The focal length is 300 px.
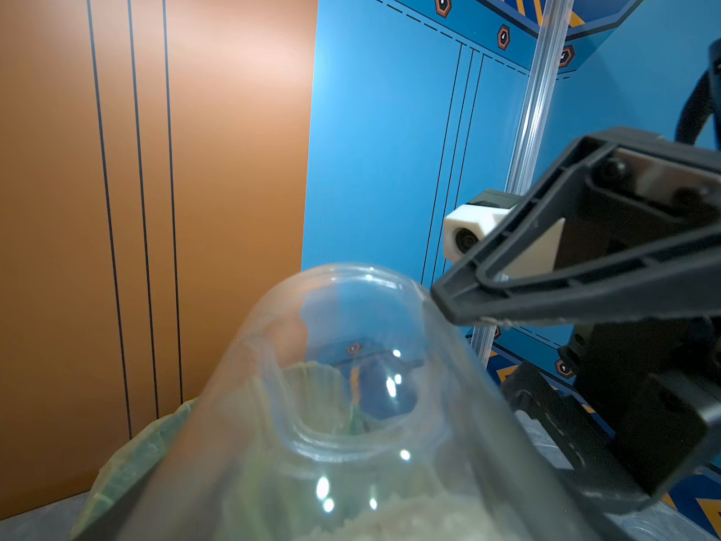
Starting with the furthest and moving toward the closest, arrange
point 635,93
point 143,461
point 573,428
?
point 635,93 → point 143,461 → point 573,428

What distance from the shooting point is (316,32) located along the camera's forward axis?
462 mm

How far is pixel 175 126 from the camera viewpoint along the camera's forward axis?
400 millimetres

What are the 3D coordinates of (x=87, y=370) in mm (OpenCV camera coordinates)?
(-388, 133, 423)

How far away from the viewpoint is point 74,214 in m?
0.369

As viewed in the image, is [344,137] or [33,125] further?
[344,137]

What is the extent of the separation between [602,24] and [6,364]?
1.168 metres

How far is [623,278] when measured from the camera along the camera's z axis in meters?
0.073

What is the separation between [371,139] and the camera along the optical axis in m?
0.568

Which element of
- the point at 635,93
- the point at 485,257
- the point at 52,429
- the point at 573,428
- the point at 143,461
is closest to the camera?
the point at 485,257

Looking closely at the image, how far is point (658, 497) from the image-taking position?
0.417ft

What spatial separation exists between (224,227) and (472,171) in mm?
576

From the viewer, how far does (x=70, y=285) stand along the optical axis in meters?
0.386

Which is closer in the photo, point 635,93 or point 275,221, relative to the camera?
point 275,221

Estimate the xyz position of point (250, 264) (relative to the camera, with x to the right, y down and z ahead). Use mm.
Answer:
(-187, -10, 508)

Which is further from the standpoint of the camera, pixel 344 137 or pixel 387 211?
pixel 387 211

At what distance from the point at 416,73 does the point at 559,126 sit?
0.404 meters

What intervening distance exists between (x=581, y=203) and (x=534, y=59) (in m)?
0.849

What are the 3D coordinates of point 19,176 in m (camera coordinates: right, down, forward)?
(-0.389, -0.101, 0.334)

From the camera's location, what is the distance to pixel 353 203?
58.6cm

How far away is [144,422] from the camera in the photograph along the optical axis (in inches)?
19.15

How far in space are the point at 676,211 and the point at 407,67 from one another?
584 mm

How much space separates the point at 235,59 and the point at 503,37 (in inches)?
23.06
